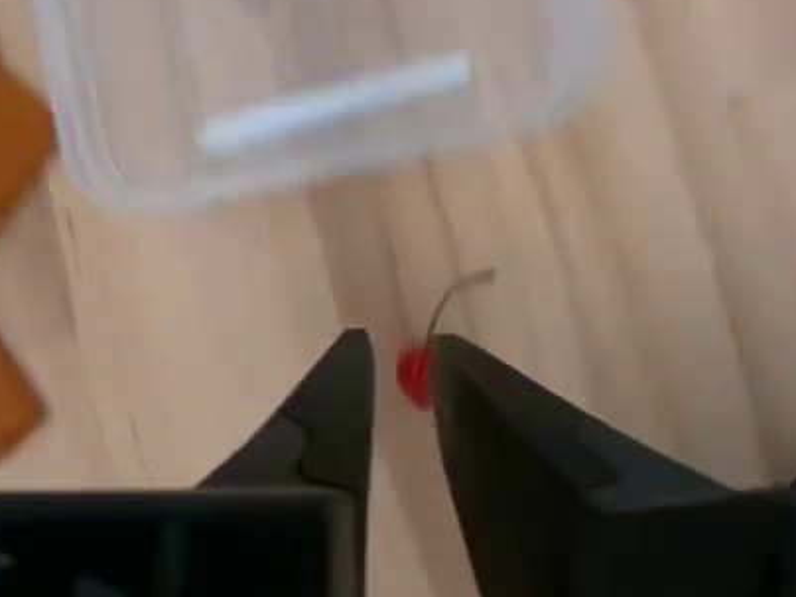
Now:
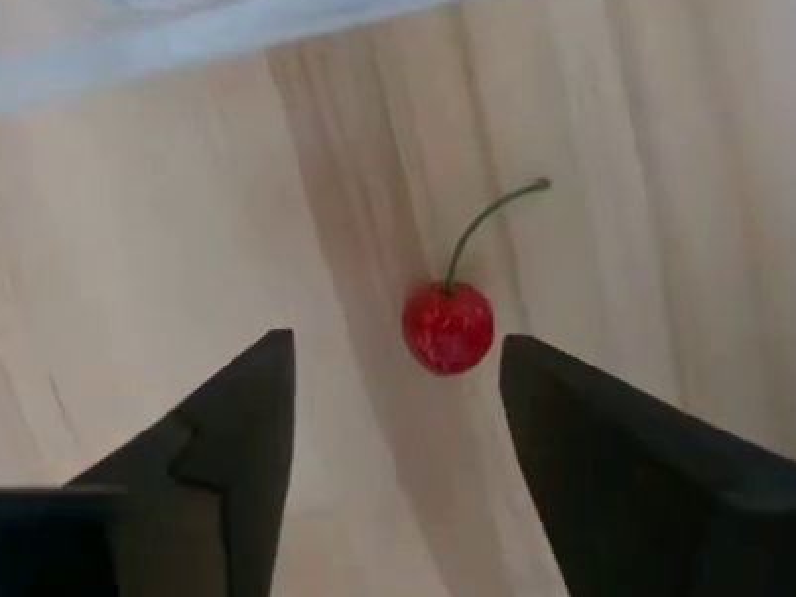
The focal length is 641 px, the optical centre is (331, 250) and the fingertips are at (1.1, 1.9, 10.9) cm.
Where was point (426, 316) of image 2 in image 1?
[413, 367]
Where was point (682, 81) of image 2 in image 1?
[582, 214]
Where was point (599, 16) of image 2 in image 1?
[524, 173]
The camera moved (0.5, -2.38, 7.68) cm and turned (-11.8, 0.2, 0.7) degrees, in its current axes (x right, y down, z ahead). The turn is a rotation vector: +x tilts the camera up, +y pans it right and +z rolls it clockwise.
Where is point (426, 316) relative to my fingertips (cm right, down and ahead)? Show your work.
In image 1: (413, 367)
Lens distortion: small
With the camera's turn undone = (413, 367) rotated by (11.8, -0.2, -0.7) degrees = (410, 233)
Shift in y = 233 − 316 = -83 px
Pixels from centre = 233 − 250 = -17 px
Depth = (focal length × move down − pixels from centre × move ahead) ÷ shift = (641 × (-2.38) − (-17) × 7.68) ÷ (-83) = (-1525.58 − (-130.56)) ÷ (-83) = -1395.02 ÷ (-83) = 16.8 cm
Right of the camera = (x − centre x) × depth ÷ focal length = (426 − 331) × 16.8 ÷ 641 = 2.5 cm
Down from the camera = (y − centre y) × depth ÷ focal length = (316 − 250) × 16.8 ÷ 641 = 1.7 cm
From the fingertips = (right, down, depth) − fingertips = (2.5, 1.7, 16.8) − (1.1, 1.9, 10.9) = (1.4, -0.2, 5.9) cm
Between the fingers? no
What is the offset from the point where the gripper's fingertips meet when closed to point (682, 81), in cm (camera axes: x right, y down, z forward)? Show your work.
In image 1: (582, 214)
Lens distortion: small
With the camera's turn undone = (582, 214) rotated by (11.8, -0.2, -0.7) degrees = (587, 75)
Shift in x = 587 − 682 = -95 px
Pixels from centre = 587 − 331 = 256 px
Depth = (focal length × move right − pixels from centre × move ahead) ÷ shift = (641 × 0.5 − 256 × 7.68) ÷ (-95) = (320.5 − 1966.08) ÷ (-95) = -1645.58 ÷ (-95) = 17.3 cm
Right of the camera = (x − centre x) × depth ÷ focal length = (682 − 331) × 17.3 ÷ 641 = 9.5 cm
Down from the camera = (y − centre y) × depth ÷ focal length = (81 − 250) × 17.3 ÷ 641 = -4.6 cm
From the fingertips = (right, down, depth) − fingertips = (9.5, -4.6, 17.3) − (1.1, 1.9, 10.9) = (8.4, -6.5, 6.4) cm
Between the fingers? no
